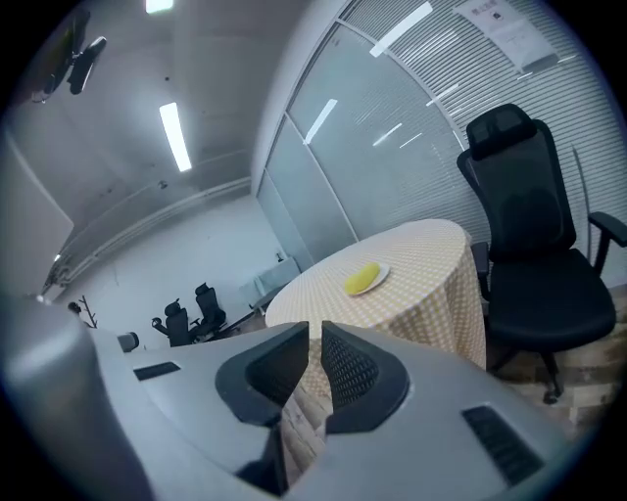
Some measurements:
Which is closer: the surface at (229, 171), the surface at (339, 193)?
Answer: the surface at (339, 193)
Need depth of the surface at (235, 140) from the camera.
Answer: 2.43 metres
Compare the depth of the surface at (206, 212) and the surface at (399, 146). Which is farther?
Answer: the surface at (206, 212)
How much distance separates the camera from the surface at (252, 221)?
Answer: 3.20 metres
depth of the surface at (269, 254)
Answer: 3.27 metres
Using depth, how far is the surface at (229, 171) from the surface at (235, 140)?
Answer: 0.70 metres
